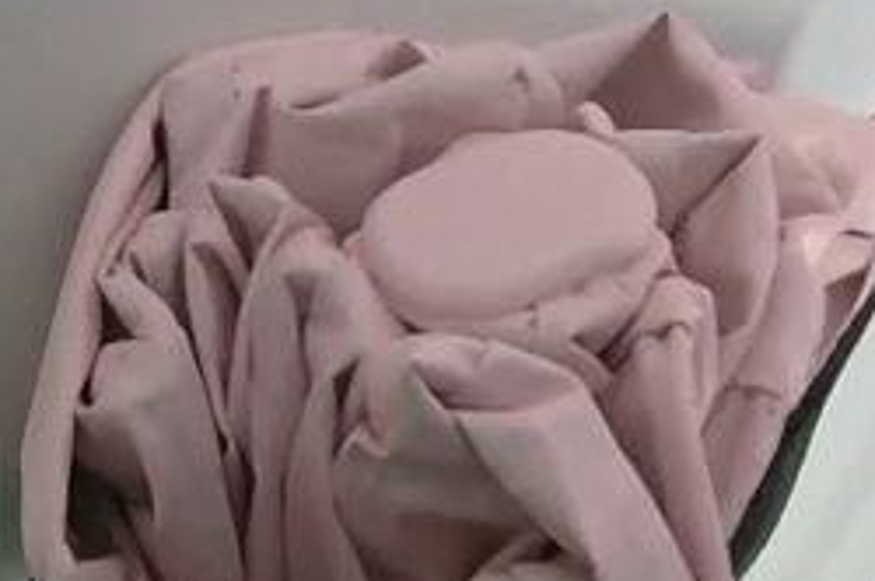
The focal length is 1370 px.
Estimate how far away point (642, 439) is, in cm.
9.8
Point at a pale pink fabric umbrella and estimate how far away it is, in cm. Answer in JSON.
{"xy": [439, 344], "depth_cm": 9.4}
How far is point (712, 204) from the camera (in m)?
0.119
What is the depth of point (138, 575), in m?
0.102
